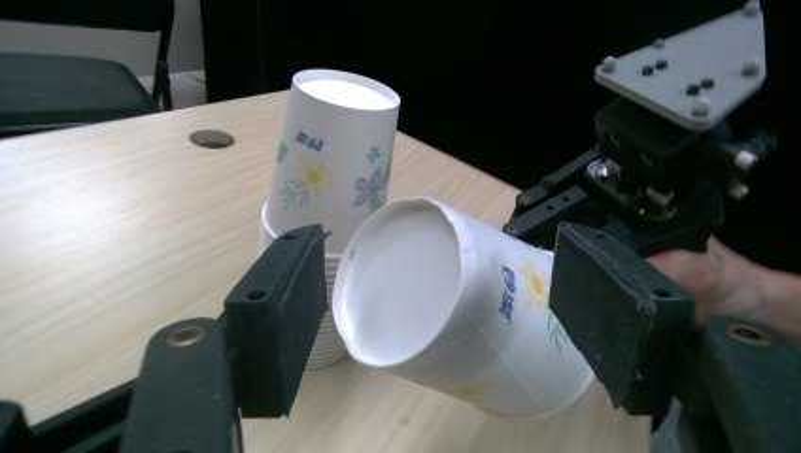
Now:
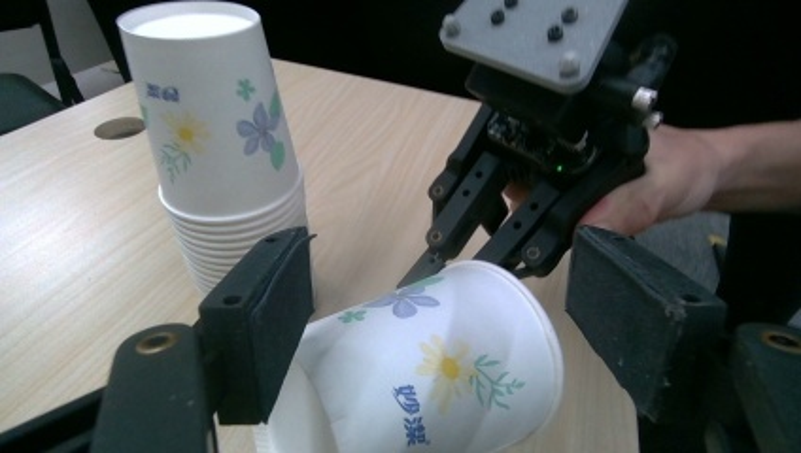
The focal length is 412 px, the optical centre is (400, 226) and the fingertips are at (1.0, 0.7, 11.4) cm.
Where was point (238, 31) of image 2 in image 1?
[384, 109]
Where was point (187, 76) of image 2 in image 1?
[334, 134]
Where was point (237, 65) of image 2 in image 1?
[374, 134]
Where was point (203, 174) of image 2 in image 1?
[313, 212]
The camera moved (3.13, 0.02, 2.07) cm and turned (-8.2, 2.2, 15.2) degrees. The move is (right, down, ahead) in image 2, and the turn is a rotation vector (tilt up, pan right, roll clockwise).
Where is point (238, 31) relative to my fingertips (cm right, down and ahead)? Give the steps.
In image 1: (384, 109)
Lens distortion: small
Without the rotation = (384, 109) rotated by (8.2, -2.2, -15.2) degrees = (327, 53)
Shift in x = 327 − 238 = 89 px
Pixels from centre = 327 − 400 = -73 px
Depth = (focal length × move right − pixels from centre × move ahead) / shift = (412 × 3.13 − (-73) × 2.07) / 89 = (1289.56 − (-151.11)) / 89 = 1440.67 / 89 = 16.2 cm
Right of the camera = (x − centre x) × depth / focal length = (238 − 400) × 16.2 / 412 = -6.4 cm
Down from the camera = (y − centre y) × depth / focal length = (31 − 226) × 16.2 / 412 = -7.7 cm
From the fingertips = (right, down, depth) − fingertips = (-6.4, -7.7, 16.2) − (1.0, 0.7, 11.4) = (-7.4, -8.4, 4.8) cm
Between the fingers? no
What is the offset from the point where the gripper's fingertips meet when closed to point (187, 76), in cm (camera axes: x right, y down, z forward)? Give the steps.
In image 1: (334, 134)
Lens distortion: small
Without the rotation = (334, 134) rotated by (8.2, -2.2, -15.2) degrees = (284, 93)
Shift in x = 284 − 187 = 97 px
Pixels from centre = 284 − 400 = -116 px
Depth = (focal length × move right − pixels from centre × move ahead) / shift = (412 × 3.13 − (-116) × 2.07) / 97 = (1289.56 − (-240.12)) / 97 = 1529.68 / 97 = 15.8 cm
Right of the camera = (x − centre x) × depth / focal length = (187 − 400) × 15.8 / 412 = -8.2 cm
Down from the camera = (y − centre y) × depth / focal length = (76 − 226) × 15.8 / 412 = -5.8 cm
From the fingertips = (right, down, depth) − fingertips = (-8.2, -5.8, 15.8) − (1.0, 0.7, 11.4) = (-9.2, -6.5, 4.4) cm
Between the fingers? no
